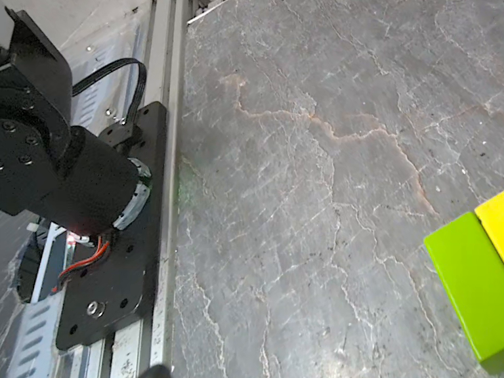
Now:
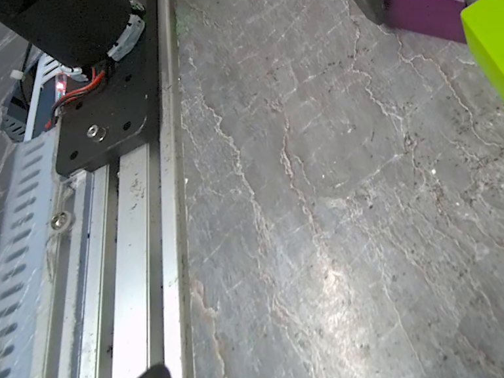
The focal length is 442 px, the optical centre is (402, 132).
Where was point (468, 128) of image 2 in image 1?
[432, 347]
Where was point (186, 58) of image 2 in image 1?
[184, 228]
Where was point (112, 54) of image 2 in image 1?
[117, 224]
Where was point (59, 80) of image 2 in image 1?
[68, 242]
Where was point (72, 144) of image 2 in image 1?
[73, 316]
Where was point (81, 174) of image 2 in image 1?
[78, 349]
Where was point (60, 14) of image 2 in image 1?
[72, 199]
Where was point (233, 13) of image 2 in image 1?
[230, 185]
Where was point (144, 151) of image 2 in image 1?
[138, 327]
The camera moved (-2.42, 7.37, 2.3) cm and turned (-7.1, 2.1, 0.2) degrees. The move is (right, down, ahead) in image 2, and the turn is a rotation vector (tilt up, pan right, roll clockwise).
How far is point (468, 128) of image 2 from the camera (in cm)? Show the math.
Same point in image 1: (432, 347)
Lens distortion: small, but non-square pixels can throw off triangulation
Estimated depth: about 20.8 cm
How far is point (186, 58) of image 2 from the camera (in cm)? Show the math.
Same point in image 1: (184, 228)
Lens distortion: small, but non-square pixels can throw off triangulation
Estimated depth: about 30.3 cm
